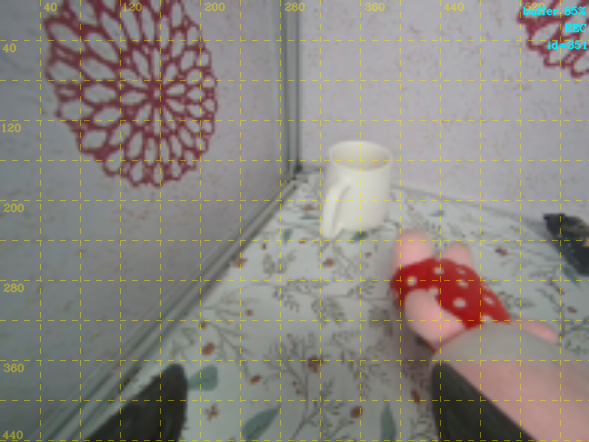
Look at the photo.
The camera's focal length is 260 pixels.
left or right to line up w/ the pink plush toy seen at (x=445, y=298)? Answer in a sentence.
Horizontally, the pink plush toy seen at (x=445, y=298) is offset from the gripper to the right.
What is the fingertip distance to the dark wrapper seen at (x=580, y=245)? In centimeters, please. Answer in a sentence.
From the end effector fingertips to the dark wrapper seen at (x=580, y=245) it is 37.3cm.
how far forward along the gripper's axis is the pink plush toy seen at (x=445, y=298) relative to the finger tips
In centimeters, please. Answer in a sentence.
Measured along the approach axis, the fingertips are short of the pink plush toy seen at (x=445, y=298) by 9.5cm.
